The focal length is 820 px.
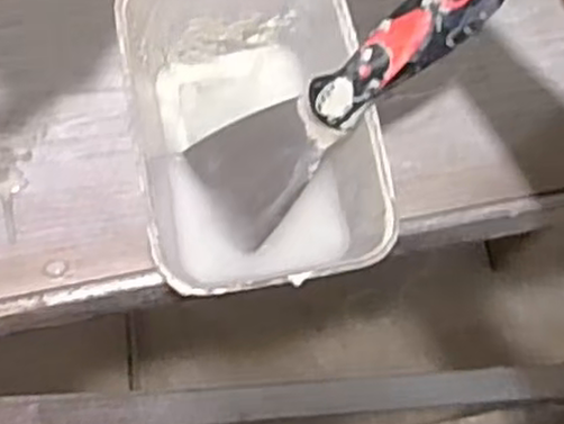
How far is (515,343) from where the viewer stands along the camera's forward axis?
5.226ft

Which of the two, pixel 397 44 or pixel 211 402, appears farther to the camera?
pixel 211 402

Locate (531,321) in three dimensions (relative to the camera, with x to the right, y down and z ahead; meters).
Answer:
(0.477, 0.208, 1.596)

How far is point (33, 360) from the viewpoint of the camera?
1.409 meters

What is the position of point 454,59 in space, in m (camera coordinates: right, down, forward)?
(0.107, -0.095, 0.512)

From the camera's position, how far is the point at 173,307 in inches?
58.66

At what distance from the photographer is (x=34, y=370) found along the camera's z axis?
141.0cm

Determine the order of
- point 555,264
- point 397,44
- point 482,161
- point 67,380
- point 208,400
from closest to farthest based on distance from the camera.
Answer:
point 397,44, point 482,161, point 208,400, point 67,380, point 555,264

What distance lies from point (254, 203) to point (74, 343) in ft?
3.570

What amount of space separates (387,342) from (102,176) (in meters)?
1.169

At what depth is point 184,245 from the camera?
1.448ft

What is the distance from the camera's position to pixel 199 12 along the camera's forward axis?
0.453 meters

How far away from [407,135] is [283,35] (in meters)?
0.095

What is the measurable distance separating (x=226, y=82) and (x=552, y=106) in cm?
19.6

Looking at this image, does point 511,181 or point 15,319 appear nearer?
point 15,319

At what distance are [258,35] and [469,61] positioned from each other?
0.133 meters

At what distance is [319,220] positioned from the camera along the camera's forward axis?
0.447 meters

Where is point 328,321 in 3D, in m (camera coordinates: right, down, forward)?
(0.087, 0.204, 1.553)

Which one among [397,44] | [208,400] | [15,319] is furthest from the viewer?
[208,400]

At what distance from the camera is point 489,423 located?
1059mm

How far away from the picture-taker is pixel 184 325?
4.956 ft

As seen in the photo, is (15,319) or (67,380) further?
(67,380)

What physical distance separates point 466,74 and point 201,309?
3.497 feet
